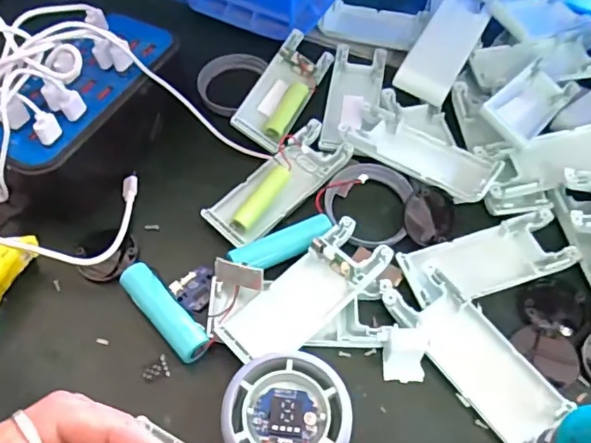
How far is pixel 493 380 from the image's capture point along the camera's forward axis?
0.303 metres

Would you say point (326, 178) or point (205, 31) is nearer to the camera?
point (326, 178)

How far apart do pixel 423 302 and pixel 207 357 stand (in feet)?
0.417

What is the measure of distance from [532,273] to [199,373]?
0.204 m

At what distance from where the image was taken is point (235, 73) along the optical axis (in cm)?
44.0

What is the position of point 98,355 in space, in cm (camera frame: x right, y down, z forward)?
(-11.4, 7.7, 31.5)

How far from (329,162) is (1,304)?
0.224m

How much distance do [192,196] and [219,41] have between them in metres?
0.164

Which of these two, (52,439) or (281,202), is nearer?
(52,439)

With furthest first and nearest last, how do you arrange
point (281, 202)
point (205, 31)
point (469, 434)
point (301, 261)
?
point (205, 31), point (281, 202), point (301, 261), point (469, 434)

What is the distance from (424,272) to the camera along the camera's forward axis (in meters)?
0.326

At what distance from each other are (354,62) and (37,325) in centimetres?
29.3

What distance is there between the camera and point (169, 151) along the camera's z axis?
401 millimetres

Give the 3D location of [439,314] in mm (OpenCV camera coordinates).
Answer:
(81, 52, 316)

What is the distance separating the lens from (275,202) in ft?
1.198

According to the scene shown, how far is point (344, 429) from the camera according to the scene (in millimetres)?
242

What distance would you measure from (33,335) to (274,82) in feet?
0.783

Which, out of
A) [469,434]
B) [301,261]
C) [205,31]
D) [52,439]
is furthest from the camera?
[205,31]

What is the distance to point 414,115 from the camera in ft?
1.326

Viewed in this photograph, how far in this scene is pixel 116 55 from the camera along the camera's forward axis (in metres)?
0.346

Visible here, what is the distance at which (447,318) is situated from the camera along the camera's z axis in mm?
317

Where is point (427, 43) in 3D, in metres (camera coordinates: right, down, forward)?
(0.097, -0.131, 0.413)

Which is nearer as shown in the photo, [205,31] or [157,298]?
[157,298]
